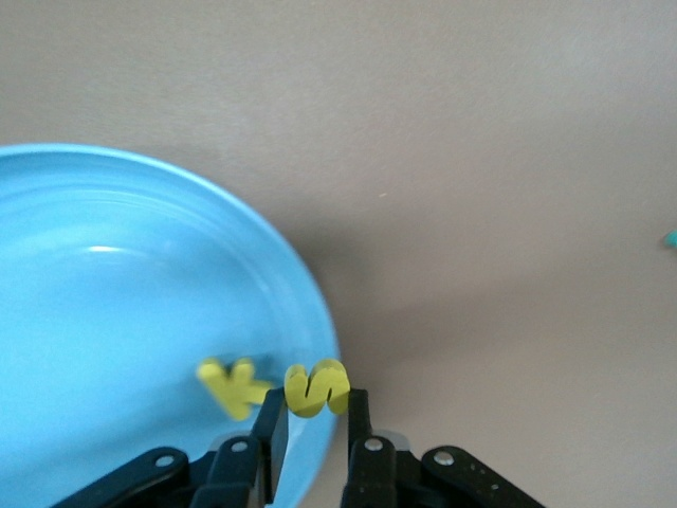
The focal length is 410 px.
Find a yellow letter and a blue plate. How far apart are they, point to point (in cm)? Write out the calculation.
Yellow letter: pixel (328, 385), depth ~ 15.1 cm
Blue plate: pixel (140, 272), depth ~ 17.1 cm
Difference in the image plane ~ 8.9 cm
Depth difference = 17.1 - 15.1 = 2.0 cm
Distance = sqrt(difference in the image plane**2 + depth difference**2) = sqrt(8.9**2 + 2.0**2) = 9.1 cm
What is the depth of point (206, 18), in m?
0.17
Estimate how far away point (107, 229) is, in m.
0.16
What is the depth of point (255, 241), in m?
0.17
